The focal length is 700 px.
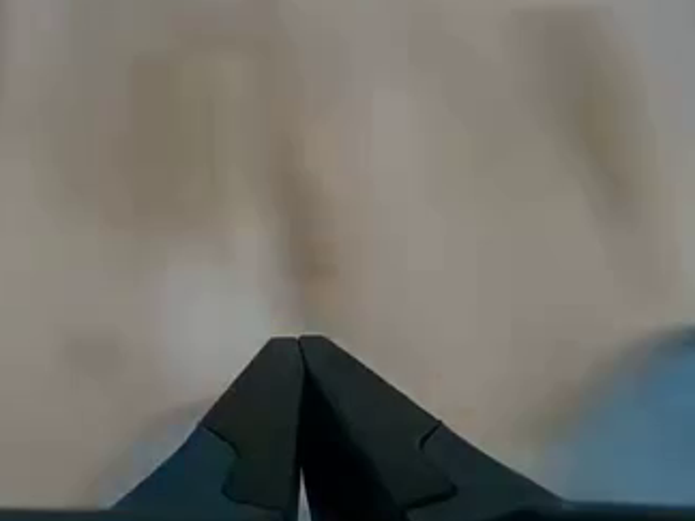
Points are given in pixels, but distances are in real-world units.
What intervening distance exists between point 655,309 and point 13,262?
7.09 inches

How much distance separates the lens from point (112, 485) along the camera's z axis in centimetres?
15.8

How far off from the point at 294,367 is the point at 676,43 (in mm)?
233

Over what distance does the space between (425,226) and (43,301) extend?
110 millimetres

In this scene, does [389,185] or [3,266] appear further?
[389,185]

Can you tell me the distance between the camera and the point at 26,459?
15.6 centimetres

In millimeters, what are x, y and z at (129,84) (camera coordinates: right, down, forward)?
(-70, -56, 214)

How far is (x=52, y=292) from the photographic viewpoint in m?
0.177

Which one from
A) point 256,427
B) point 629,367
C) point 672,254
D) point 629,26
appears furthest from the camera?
point 629,26

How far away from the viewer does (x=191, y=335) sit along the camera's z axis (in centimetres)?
18.0

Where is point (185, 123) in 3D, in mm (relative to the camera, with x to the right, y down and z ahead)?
(-51, -43, 211)

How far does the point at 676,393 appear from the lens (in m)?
0.193

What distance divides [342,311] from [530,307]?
0.176 ft

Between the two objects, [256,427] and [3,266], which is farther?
[3,266]

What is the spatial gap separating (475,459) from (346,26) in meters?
0.201

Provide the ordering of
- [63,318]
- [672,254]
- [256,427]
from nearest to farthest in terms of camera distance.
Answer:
1. [256,427]
2. [63,318]
3. [672,254]

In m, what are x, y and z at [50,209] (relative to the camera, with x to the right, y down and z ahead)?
(-0.085, -0.015, 0.188)

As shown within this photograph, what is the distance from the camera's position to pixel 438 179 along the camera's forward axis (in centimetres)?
21.9

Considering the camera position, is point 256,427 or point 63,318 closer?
point 256,427

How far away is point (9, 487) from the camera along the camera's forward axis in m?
0.153

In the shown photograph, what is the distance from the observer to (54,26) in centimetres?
21.9

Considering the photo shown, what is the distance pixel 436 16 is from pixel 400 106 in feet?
0.150

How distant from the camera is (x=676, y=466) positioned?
0.184m
